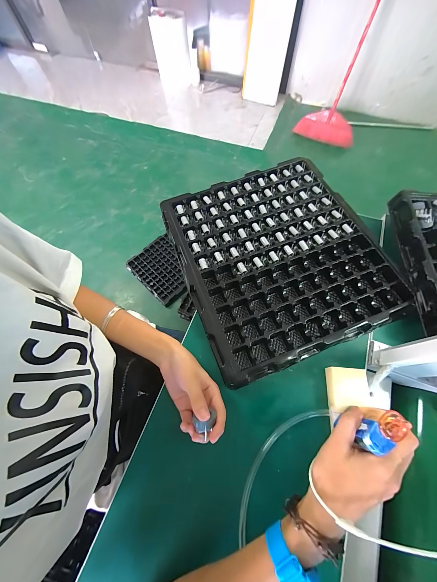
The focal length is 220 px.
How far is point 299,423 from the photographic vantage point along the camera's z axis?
1.072 feet

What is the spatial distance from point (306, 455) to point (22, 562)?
0.31 m

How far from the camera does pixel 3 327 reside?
0.689ft

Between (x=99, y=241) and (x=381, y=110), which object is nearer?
(x=99, y=241)

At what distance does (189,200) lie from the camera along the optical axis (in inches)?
19.10

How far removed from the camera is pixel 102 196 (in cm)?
163.7

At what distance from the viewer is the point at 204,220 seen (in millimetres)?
463

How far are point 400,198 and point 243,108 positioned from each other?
2142 mm

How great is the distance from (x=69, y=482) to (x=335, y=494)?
0.29 metres

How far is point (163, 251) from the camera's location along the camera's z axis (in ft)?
4.41

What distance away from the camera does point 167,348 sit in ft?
1.11

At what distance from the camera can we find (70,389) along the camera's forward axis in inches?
10.09

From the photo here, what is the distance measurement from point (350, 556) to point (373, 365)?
24.6 cm

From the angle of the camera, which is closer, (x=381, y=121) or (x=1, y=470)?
(x=1, y=470)

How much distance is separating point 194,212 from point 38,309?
0.33m

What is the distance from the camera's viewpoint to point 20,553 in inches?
7.22

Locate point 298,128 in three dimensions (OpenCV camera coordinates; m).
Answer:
(0.644, -1.309, 1.799)

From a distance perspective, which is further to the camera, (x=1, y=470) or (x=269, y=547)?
(x=269, y=547)

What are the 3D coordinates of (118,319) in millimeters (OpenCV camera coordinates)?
(-165, 47, 370)

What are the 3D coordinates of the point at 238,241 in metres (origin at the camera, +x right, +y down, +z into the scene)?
(0.039, -0.095, 0.430)

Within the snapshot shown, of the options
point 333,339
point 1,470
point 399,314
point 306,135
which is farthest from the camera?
point 306,135

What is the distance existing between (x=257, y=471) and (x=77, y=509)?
0.23 m

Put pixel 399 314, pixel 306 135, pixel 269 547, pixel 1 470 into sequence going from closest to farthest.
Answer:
pixel 1 470 < pixel 269 547 < pixel 399 314 < pixel 306 135
